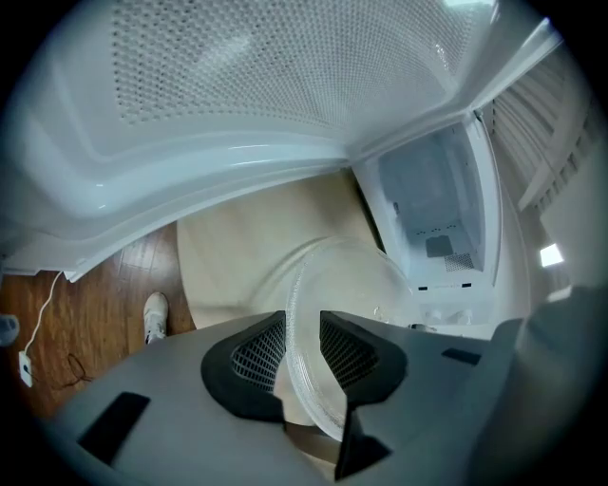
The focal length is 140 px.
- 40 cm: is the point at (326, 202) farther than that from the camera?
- No.
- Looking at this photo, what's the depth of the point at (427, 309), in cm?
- 25.9 cm.
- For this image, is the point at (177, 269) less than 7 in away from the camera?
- Yes.
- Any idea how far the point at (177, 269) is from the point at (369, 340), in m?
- That's roughly 0.125 m.
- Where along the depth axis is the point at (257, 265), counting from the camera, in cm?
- Somewhere near 12.2 cm.
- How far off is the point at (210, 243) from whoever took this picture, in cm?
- 9.9 cm, roughly.
